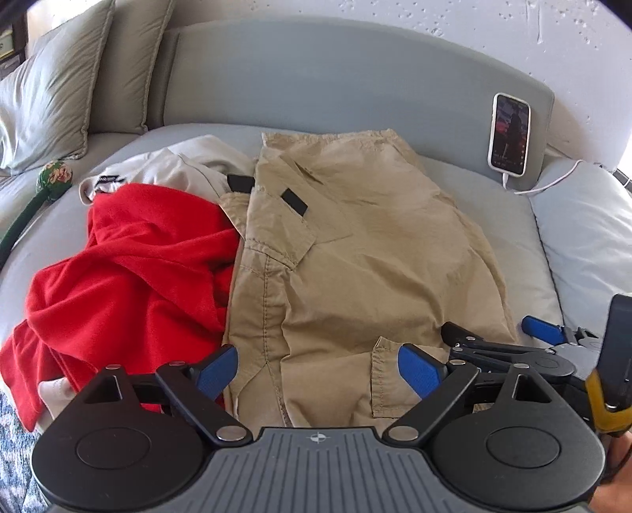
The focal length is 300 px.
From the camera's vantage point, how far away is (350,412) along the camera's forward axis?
15.4 centimetres

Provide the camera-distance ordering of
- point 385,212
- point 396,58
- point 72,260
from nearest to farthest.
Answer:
point 72,260, point 385,212, point 396,58

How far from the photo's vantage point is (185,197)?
212 millimetres

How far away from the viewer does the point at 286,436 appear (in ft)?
0.191

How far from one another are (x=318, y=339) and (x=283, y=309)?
0.030 m

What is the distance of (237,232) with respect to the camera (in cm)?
21.1

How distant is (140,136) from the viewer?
21.44 inches

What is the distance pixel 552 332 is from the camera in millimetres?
215

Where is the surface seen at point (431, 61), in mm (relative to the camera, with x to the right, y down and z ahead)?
(218, -420, 426)

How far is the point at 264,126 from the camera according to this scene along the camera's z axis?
55.5 centimetres

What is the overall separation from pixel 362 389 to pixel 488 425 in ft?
0.380

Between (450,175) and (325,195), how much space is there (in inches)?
10.33

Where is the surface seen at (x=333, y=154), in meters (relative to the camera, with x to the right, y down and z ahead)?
(0.020, -0.188, 0.426)

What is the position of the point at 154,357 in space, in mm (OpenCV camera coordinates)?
(-94, 46, 143)

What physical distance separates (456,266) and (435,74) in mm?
433

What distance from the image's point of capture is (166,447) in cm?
4.9

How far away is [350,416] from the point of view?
0.152 meters

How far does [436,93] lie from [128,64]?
70.0 cm

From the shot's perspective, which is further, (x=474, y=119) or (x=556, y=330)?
(x=474, y=119)

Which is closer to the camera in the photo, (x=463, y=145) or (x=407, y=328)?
(x=407, y=328)

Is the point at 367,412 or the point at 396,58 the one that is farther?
the point at 396,58

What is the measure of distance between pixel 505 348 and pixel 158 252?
0.803ft

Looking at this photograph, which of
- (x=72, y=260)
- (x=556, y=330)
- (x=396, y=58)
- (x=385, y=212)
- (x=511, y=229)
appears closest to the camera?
(x=72, y=260)
